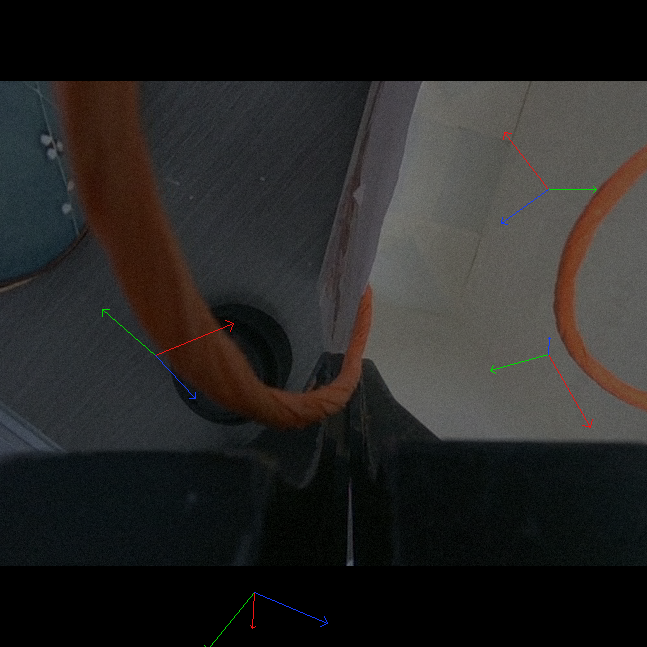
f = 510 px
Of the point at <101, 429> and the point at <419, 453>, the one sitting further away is the point at <101, 429>.
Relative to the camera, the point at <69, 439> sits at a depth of 46 cm.
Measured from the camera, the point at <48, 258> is 38 cm away.
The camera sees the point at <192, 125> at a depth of 37 cm.
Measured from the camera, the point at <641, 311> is 19 cm away.
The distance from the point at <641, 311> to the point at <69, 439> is 45 cm.
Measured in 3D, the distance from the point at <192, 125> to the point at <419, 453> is 38 cm.
